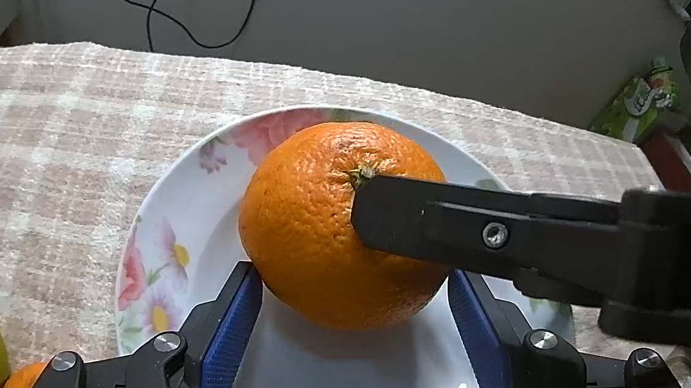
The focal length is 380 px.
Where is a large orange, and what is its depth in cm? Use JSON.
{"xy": [303, 244], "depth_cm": 9.9}
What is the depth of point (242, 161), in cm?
14.6
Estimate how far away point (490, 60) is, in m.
0.61
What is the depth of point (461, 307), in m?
0.10
